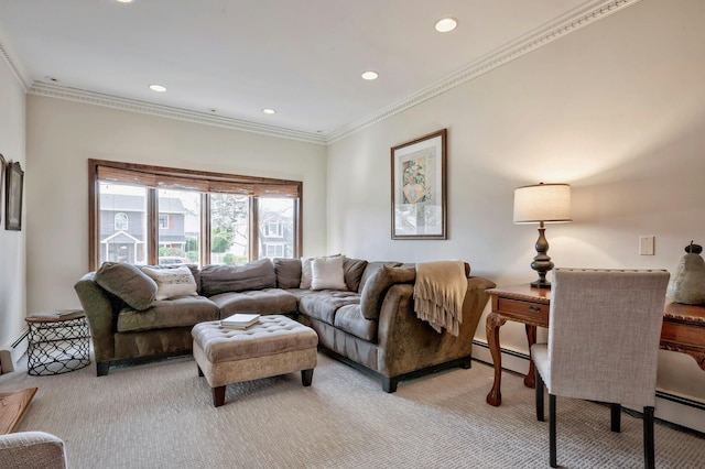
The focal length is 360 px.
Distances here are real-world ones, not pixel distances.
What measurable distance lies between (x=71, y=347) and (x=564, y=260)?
4.36 m

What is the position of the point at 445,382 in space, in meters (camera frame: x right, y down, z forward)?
(0.71, 1.14, 2.79)

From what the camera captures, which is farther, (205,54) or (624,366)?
(205,54)

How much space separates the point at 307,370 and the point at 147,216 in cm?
306

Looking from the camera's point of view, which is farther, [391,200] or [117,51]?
[391,200]

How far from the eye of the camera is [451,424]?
85.0 inches

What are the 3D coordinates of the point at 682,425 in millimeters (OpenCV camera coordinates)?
(1910, 1107, 2104)

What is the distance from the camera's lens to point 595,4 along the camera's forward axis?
2434 millimetres

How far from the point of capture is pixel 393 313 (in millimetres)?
2590

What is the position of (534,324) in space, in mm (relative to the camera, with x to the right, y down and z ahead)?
(1086, 535, 2164)

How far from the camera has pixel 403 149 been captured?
416cm

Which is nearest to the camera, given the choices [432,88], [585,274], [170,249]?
[585,274]

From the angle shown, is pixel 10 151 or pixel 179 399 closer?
pixel 179 399

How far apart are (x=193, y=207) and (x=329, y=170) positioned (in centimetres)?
206

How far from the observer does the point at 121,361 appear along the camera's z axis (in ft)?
9.95

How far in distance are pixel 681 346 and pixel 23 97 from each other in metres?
5.55

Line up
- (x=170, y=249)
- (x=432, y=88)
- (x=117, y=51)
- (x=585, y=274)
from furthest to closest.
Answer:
(x=170, y=249) → (x=432, y=88) → (x=117, y=51) → (x=585, y=274)

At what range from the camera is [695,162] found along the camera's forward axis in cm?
209

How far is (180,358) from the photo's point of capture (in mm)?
3387

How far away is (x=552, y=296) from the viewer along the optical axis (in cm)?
174

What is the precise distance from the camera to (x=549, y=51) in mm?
2785

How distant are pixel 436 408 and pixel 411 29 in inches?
106

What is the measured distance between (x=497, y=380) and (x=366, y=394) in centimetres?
89
